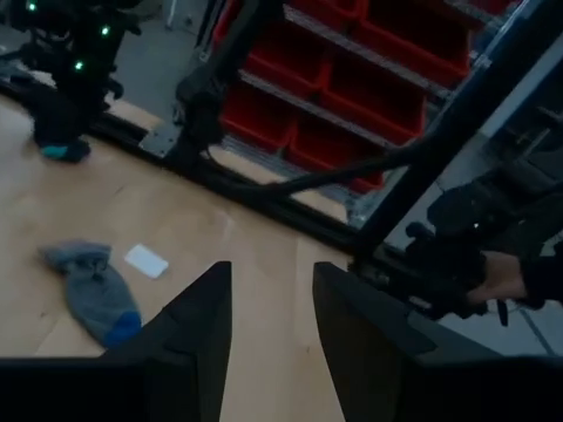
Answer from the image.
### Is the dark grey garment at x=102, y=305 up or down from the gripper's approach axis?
down

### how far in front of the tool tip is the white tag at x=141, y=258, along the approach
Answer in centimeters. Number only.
33.9

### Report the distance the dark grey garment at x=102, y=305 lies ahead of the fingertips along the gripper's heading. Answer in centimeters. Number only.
24.1

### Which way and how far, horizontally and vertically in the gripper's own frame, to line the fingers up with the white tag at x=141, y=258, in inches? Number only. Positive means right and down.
(-5.4, 6.4)

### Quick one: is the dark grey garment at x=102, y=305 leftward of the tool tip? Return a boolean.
true

